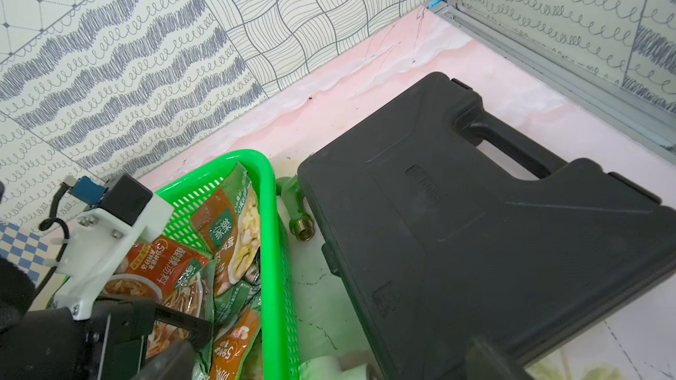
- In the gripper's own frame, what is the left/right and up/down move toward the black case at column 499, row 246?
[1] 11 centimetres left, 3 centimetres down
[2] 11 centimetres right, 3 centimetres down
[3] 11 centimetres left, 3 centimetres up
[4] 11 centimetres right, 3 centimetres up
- 2
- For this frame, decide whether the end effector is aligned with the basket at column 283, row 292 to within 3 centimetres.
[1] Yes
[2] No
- 2
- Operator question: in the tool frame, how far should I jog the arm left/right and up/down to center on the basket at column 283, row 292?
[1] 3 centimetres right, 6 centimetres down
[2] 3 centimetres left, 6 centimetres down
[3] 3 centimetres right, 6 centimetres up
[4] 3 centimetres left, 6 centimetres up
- 2
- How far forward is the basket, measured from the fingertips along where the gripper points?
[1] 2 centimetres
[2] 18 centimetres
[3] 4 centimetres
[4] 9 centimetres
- 4
